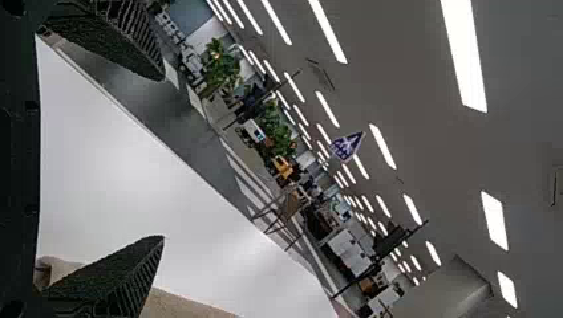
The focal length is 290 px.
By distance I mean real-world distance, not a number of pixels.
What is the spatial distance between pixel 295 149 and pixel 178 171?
651.9cm

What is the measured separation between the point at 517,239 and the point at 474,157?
1.436 meters

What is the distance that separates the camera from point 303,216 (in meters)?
7.503

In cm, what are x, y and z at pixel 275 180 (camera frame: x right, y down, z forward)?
(-15.0, 56.5, 704.2)

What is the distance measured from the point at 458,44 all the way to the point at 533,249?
3.042 metres

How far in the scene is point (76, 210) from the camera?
0.294m

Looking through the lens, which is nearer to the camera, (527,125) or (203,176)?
(527,125)

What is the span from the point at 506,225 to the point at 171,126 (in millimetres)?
4704

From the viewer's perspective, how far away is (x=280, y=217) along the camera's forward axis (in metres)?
3.954

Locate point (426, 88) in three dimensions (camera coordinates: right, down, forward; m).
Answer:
(1.652, -0.795, 3.255)

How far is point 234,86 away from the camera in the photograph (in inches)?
274.05

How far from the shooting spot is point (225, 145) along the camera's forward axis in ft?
21.326

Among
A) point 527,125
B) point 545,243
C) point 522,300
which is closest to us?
point 527,125

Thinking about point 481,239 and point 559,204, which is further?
point 481,239

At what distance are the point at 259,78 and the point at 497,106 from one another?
5348 mm

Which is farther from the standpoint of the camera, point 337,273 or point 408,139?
point 337,273

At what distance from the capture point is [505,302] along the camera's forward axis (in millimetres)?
5522

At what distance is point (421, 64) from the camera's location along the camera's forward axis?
3.051 m

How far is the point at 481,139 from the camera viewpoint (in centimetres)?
304.8

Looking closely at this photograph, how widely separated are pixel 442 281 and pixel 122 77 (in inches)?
276.88

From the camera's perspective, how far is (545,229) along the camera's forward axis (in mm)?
3184

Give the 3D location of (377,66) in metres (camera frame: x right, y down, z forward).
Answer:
(1.290, -1.224, 3.848)

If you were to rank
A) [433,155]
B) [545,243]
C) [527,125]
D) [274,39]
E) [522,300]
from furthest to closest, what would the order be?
1. [274,39]
2. [522,300]
3. [433,155]
4. [545,243]
5. [527,125]
